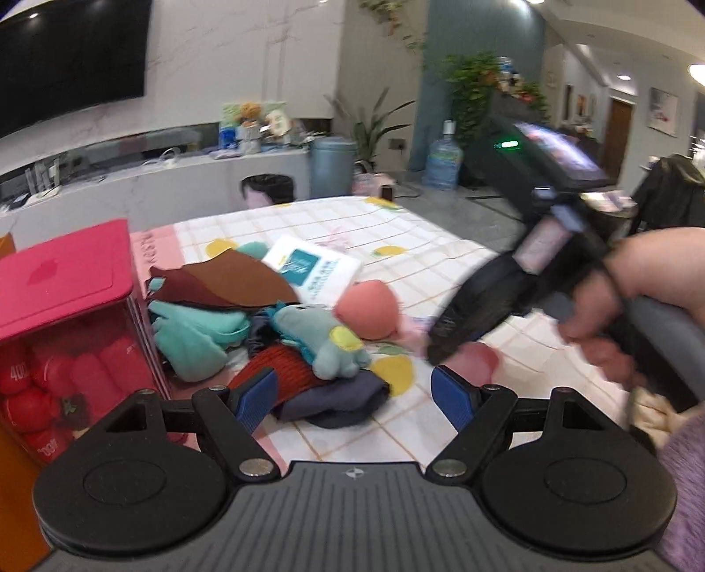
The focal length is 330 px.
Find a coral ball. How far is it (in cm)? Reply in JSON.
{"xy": [368, 306], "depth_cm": 27.3}
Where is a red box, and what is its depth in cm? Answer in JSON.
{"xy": [77, 344], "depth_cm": 11.8}
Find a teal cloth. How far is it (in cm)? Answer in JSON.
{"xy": [194, 356], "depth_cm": 19.5}
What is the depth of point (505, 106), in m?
2.333
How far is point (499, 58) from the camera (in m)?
2.269
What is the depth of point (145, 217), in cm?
132.8
